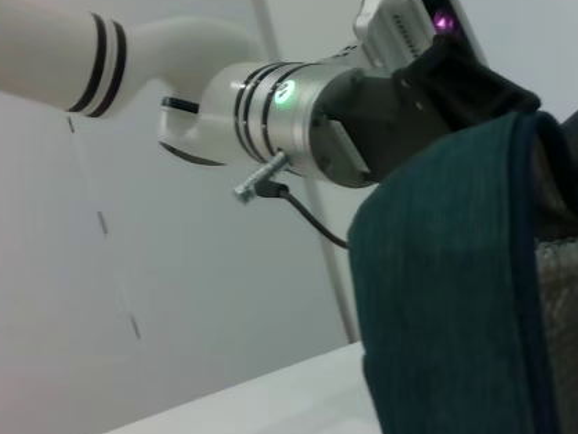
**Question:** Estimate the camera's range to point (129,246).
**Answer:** ~4.7 ft

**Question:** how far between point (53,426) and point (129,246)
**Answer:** ~1.1 ft

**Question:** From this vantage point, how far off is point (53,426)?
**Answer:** ~4.8 ft

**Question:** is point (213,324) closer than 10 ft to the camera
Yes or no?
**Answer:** Yes

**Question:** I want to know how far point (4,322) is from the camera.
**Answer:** ~4.7 ft

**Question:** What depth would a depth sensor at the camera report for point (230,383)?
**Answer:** ~4.9 ft

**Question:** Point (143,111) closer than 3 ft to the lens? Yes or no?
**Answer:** No

